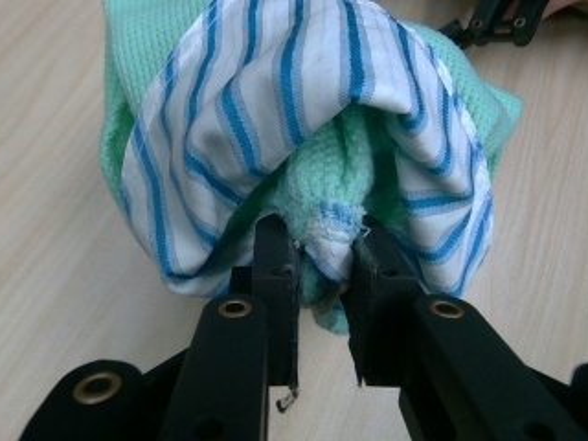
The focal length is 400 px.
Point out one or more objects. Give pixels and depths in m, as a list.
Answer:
- striped cloth (296, 101): 0.071 m

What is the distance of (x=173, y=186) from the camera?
3.51 inches

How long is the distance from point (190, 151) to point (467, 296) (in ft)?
0.636

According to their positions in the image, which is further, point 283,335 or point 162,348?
point 162,348

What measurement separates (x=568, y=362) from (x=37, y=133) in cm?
32.2

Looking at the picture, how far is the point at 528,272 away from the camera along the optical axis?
0.771ft

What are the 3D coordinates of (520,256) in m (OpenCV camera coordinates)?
(0.134, 0.021, 0.238)

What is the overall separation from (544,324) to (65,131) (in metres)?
0.293

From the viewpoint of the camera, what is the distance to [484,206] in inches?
3.81

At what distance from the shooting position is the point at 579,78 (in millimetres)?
295

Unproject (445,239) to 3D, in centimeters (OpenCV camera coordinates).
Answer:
(3.5, 0.4, 9.2)

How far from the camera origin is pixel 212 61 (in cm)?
8.6

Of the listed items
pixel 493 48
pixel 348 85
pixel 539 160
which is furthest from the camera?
pixel 493 48

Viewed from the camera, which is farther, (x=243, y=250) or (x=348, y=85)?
(x=243, y=250)

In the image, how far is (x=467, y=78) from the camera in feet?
0.322

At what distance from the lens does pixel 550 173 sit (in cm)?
26.2

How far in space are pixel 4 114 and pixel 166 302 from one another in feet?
0.480

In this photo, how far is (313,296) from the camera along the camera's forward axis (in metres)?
0.095
